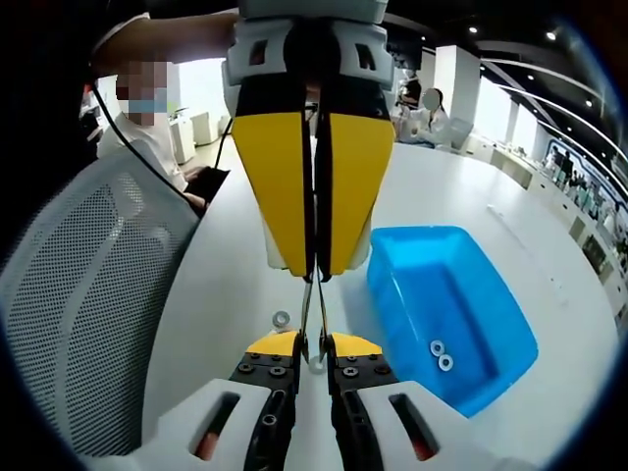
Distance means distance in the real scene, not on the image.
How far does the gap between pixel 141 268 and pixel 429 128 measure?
89.49 inches

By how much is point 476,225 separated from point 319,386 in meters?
0.358

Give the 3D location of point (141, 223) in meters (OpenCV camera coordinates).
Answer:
(-0.207, -0.019, 0.180)

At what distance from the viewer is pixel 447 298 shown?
0.179m

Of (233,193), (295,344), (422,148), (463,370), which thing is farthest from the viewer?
(422,148)

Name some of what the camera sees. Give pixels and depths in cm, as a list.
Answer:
- loose washer (281, 318): 16.6 cm
- container (471, 293): 16.7 cm

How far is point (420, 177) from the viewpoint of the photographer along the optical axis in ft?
1.412

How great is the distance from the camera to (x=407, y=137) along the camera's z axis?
1933 mm

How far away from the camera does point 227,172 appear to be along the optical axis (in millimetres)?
862

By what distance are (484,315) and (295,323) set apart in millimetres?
183

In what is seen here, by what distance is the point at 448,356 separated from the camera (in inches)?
5.08

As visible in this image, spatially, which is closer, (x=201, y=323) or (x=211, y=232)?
(x=201, y=323)

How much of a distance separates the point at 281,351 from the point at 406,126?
7.875ft

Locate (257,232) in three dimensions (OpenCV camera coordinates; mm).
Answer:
(-75, -10, 254)

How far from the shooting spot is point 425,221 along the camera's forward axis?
0.290 metres

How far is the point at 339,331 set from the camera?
0.159 m

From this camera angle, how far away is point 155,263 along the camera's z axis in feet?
0.623

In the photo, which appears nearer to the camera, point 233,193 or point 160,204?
point 160,204
